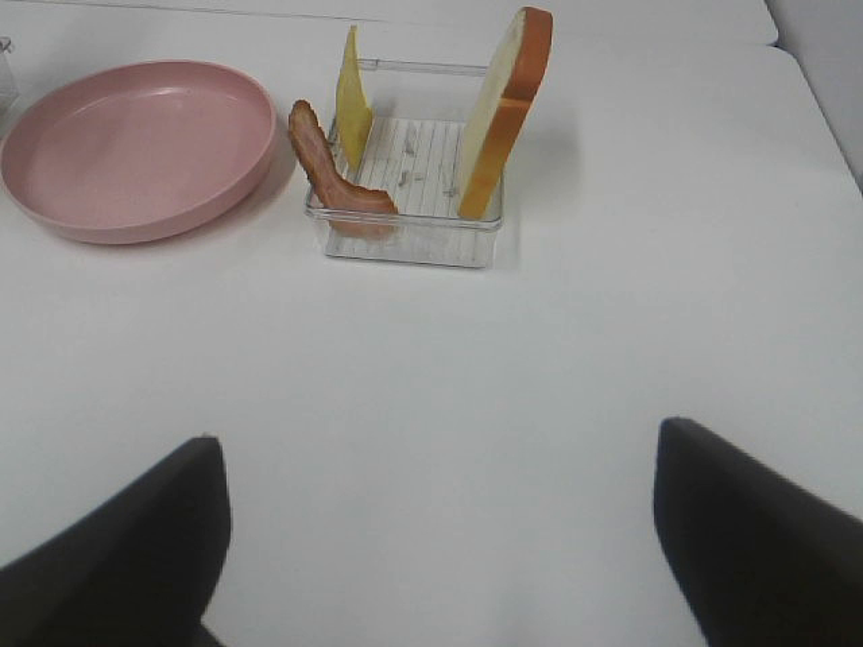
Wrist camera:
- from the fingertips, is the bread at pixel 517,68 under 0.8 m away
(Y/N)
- Y
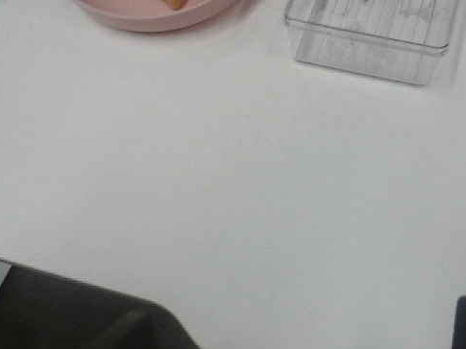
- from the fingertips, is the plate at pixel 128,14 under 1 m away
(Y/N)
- Y
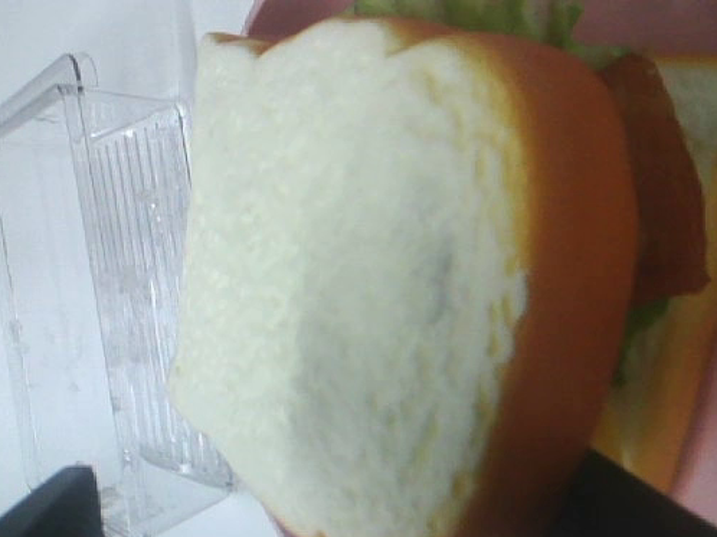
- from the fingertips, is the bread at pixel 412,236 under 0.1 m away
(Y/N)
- Y
